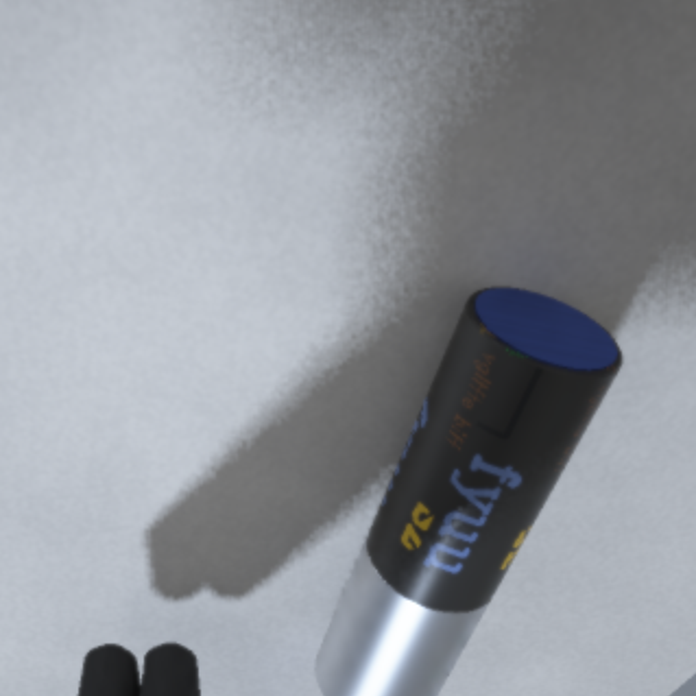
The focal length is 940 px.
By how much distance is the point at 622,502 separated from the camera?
0.11m

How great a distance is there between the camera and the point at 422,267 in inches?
3.50

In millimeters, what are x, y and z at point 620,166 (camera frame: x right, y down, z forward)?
(23, -16, 85)

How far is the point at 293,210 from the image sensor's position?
3.32 inches

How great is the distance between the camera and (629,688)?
0.412ft

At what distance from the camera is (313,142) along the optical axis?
81 mm

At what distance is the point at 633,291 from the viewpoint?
0.09 m

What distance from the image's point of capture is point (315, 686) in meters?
0.12

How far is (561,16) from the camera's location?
78mm

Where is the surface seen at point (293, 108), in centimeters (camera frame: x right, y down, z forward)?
(-0.5, -2.0, 7.9)
